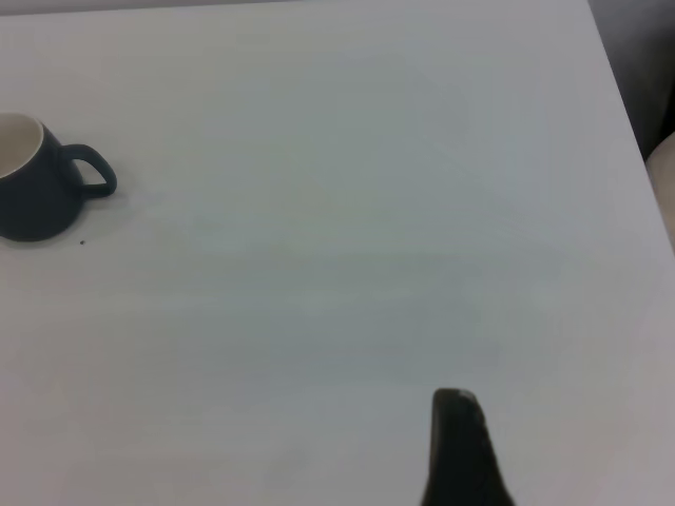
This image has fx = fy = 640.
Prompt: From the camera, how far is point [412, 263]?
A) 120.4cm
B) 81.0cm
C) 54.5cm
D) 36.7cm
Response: C)

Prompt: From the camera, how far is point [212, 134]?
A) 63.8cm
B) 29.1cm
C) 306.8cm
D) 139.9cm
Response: A)

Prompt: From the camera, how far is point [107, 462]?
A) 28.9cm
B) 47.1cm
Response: B)

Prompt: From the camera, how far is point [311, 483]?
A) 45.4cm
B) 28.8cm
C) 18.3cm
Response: A)

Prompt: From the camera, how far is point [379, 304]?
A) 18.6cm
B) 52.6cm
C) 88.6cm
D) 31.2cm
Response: B)

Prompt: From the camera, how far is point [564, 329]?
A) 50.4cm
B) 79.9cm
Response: A)

